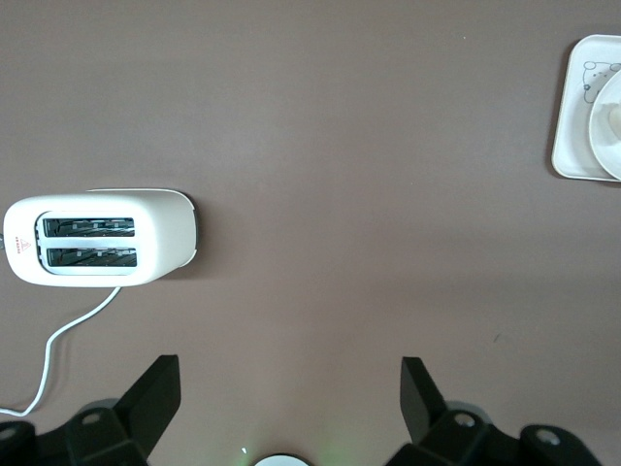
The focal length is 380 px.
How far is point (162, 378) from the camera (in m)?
0.135
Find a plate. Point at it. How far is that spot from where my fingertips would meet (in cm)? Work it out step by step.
Where the fingertips would meet: pixel (289, 379), depth ≈ 16.4 cm
Plate: pixel (604, 141), depth ≈ 61.0 cm
Forward = object depth - fingertip depth = 61.0 - 16.4 = 44.6 cm
Right of the fingertips ≈ 48.7 cm
Down from the fingertips ≈ -21.9 cm
Straight-line distance = sqrt(forward^2 + right^2 + down^2) = sqrt(44.6^2 + 48.7^2 + (-21.9)^2) = 69.6 cm
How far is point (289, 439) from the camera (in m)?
0.717
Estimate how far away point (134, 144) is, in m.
0.647
